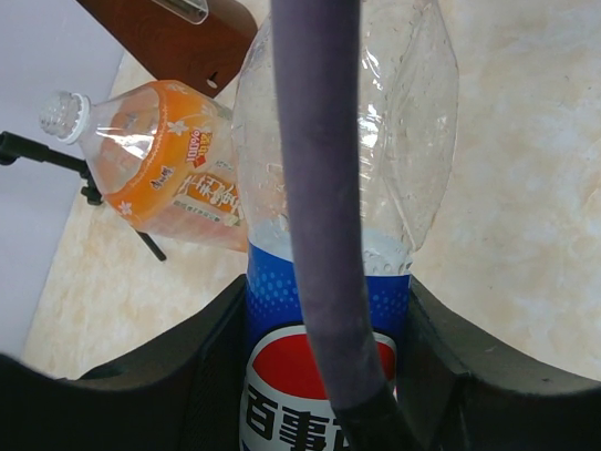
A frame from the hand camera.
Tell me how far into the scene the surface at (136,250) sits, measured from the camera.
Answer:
Looks like 55.4 cm.
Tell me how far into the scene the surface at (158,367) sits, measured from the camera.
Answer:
Looks like 7.5 cm.
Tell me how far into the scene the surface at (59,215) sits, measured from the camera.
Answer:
Looks like 68.1 cm.
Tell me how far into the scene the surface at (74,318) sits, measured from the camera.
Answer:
Looks like 60.6 cm.
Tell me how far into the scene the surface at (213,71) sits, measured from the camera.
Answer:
Looks like 50.2 cm.
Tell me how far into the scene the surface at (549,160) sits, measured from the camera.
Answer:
Looks like 28.9 cm.
